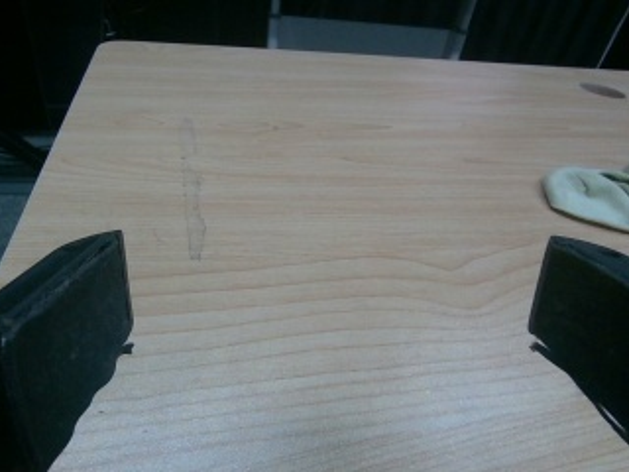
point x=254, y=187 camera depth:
9.7 inches
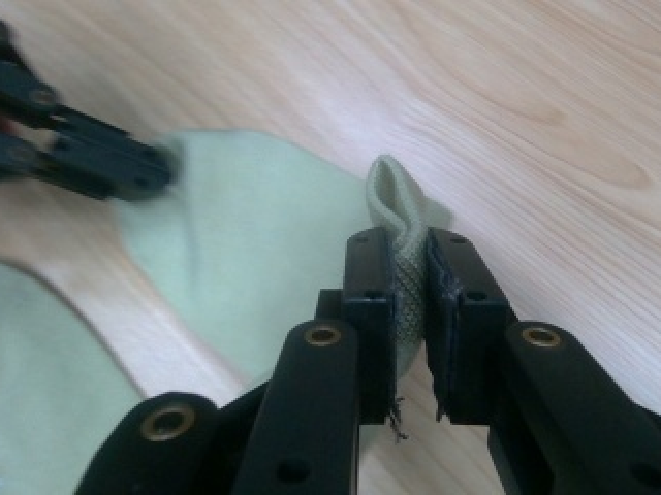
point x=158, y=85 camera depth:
8.3 inches
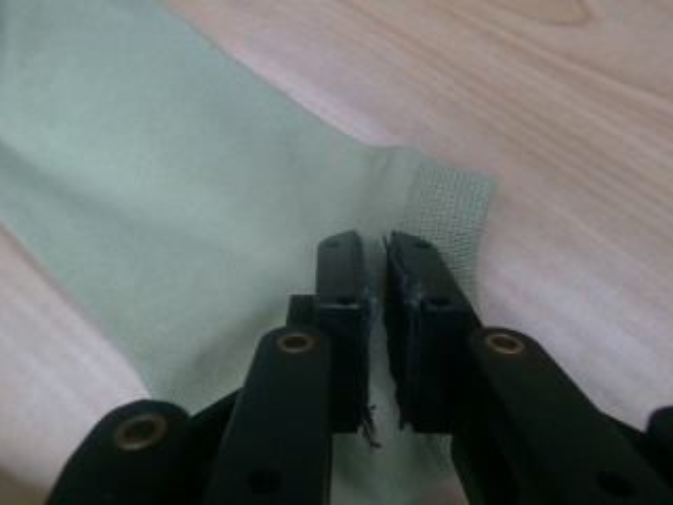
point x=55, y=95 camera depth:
4.1 inches
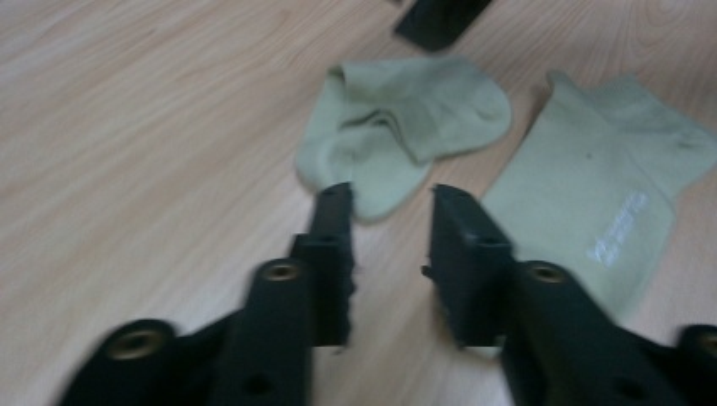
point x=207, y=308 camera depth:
6.0 inches
